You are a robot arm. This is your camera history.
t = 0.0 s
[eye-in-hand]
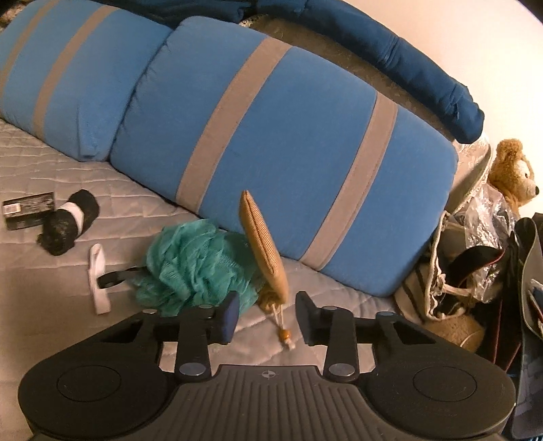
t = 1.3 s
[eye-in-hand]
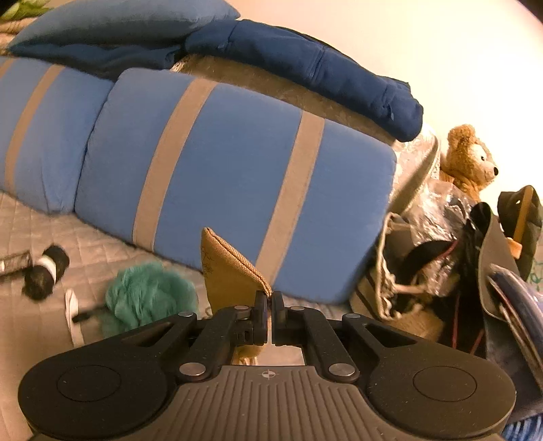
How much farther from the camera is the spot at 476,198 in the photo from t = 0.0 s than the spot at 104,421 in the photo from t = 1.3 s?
0.341 m.

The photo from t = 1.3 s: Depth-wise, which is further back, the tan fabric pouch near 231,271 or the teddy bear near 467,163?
The teddy bear.

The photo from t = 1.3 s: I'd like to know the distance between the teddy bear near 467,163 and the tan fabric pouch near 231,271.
~0.788 m.

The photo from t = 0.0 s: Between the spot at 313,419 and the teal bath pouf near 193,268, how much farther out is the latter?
~0.167 m.

